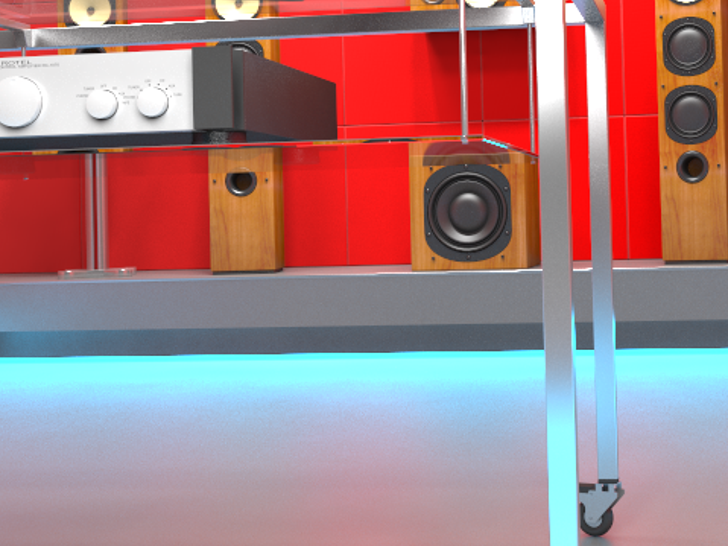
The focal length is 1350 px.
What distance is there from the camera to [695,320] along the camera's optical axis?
379 centimetres

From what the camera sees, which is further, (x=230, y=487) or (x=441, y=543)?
(x=230, y=487)

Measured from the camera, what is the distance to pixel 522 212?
4.07m

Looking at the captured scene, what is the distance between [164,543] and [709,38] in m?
2.75

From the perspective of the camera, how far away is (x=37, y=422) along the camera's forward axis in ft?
9.82

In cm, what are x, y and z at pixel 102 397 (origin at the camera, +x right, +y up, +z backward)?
(-62, -30, -337)

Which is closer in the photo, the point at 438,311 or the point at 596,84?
the point at 596,84

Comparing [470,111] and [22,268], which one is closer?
[470,111]

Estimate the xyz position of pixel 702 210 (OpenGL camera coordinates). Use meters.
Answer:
(1.03, 0.19, -4.02)

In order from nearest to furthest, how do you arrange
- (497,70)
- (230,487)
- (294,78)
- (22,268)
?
(294,78)
(230,487)
(497,70)
(22,268)

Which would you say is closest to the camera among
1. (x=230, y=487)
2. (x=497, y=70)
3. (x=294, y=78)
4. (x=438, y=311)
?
(x=294, y=78)

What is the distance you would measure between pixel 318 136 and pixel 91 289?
2809 millimetres

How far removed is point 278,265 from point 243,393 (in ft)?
3.75

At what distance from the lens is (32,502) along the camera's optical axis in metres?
2.11

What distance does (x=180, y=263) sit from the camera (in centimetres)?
501

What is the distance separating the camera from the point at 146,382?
3661mm

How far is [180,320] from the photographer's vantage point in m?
4.17

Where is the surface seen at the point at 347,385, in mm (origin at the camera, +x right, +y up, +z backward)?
(-39, -279, -3412)

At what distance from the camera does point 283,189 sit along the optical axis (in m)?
4.90

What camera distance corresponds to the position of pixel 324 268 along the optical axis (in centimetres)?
470

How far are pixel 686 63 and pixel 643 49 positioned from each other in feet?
1.83

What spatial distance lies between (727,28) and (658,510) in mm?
2587

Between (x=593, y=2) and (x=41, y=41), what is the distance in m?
0.77
